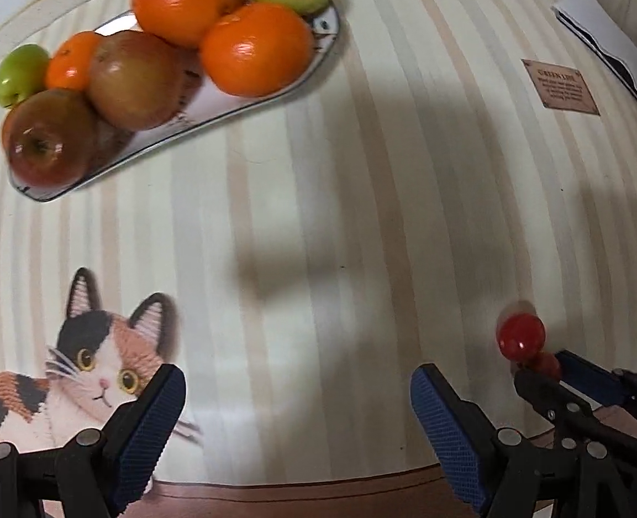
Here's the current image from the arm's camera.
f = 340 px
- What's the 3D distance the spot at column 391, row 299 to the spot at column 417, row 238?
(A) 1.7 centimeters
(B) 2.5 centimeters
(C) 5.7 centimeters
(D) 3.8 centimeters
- D
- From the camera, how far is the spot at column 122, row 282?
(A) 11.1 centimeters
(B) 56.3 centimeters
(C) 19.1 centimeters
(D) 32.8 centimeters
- C
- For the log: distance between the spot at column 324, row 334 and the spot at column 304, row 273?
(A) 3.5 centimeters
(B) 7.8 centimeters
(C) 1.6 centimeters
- A
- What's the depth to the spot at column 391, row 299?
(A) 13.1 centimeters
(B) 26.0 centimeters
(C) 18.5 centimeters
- C
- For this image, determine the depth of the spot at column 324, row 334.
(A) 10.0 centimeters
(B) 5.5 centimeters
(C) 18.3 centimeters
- C
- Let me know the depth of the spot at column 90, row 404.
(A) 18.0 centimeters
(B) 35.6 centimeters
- A
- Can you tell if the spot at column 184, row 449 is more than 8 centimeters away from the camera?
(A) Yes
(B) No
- A
